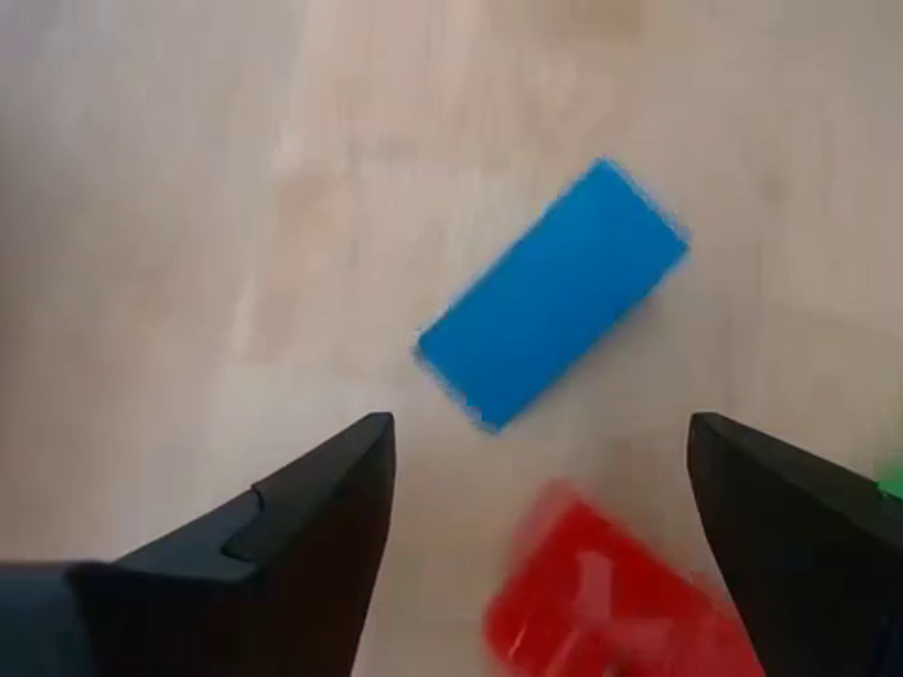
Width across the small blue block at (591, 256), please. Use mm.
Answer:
28 mm
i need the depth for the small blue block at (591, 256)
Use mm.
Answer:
138 mm
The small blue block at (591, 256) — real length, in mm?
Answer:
62 mm
